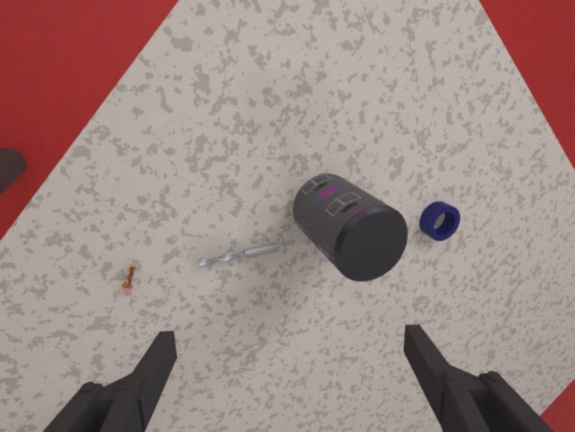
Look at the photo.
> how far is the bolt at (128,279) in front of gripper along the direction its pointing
About 18.5 centimetres
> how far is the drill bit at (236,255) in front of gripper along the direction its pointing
About 21.9 centimetres
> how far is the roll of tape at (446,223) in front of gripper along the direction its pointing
About 30.9 centimetres
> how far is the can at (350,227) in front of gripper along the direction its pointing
About 14.1 centimetres
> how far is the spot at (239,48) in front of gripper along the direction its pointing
About 20.8 centimetres
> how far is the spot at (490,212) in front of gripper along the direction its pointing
About 34.2 centimetres
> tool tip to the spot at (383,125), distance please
About 30.1 centimetres
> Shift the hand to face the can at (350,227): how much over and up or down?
Right: 5.3 centimetres; up: 1.1 centimetres
